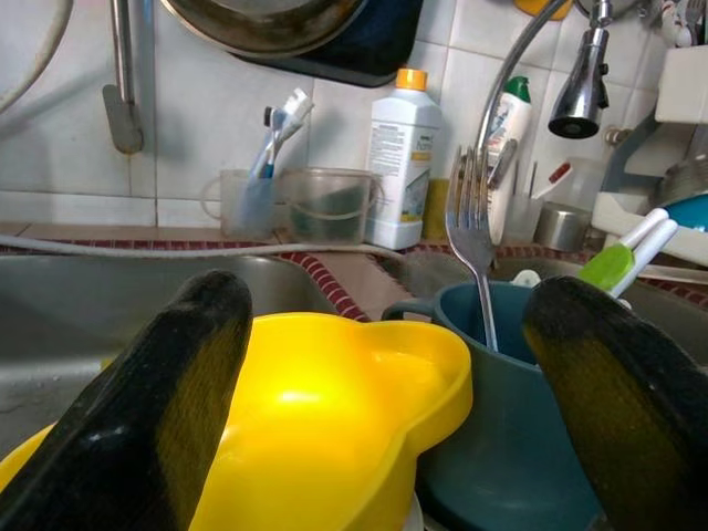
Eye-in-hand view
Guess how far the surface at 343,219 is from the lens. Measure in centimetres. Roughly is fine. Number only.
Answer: 53
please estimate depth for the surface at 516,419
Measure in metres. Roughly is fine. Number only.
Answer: 0.15
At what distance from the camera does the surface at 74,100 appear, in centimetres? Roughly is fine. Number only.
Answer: 49
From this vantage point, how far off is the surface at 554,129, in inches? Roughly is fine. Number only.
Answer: 19
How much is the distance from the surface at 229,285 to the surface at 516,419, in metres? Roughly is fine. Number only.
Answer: 0.11
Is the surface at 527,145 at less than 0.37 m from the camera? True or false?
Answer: False.
